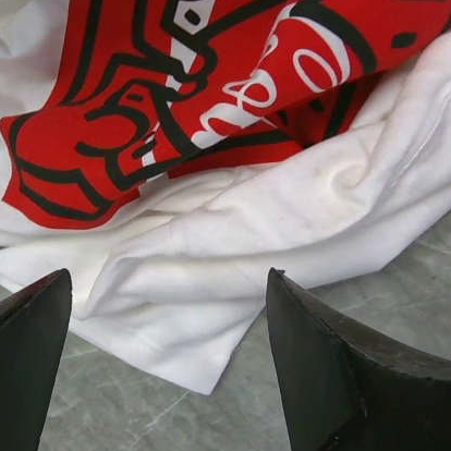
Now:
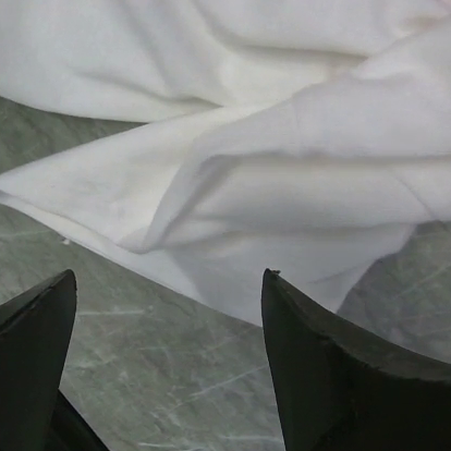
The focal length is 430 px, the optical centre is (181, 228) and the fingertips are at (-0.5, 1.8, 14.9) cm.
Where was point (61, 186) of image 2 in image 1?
[28, 264]
